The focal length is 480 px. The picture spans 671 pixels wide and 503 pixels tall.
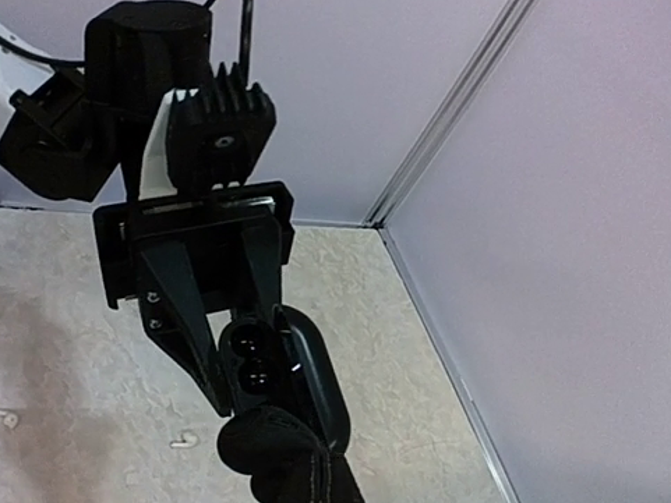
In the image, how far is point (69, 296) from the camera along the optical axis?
545 mm

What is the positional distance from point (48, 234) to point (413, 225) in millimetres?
632

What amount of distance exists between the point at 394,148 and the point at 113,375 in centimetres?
59.9

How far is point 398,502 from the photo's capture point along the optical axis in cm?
56.1

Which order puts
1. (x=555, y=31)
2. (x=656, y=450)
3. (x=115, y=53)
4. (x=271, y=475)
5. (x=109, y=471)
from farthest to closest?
(x=555, y=31) → (x=656, y=450) → (x=109, y=471) → (x=115, y=53) → (x=271, y=475)

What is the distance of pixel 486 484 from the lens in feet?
2.084

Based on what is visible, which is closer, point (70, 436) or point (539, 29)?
point (70, 436)

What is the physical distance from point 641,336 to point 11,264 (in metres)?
0.820

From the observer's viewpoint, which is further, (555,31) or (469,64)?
(469,64)

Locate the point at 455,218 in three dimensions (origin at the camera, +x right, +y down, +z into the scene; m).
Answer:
(0.207, -0.057, 0.803)

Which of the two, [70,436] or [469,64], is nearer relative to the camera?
[70,436]

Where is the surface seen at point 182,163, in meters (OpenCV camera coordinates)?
(-0.059, -0.033, 0.174)

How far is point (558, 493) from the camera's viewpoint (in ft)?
1.936

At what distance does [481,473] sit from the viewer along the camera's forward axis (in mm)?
647

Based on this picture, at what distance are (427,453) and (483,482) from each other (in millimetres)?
107

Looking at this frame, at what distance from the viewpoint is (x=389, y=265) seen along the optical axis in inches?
34.48

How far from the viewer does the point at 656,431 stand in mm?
481

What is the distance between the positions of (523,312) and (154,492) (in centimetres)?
55.6

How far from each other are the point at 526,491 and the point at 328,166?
0.637 meters

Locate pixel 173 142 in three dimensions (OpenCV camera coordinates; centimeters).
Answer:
(-5.8, -3.9, 16.1)

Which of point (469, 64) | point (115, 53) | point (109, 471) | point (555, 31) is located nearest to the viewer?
point (115, 53)

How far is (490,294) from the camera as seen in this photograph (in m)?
0.734

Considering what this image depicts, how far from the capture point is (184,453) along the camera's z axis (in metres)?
0.491
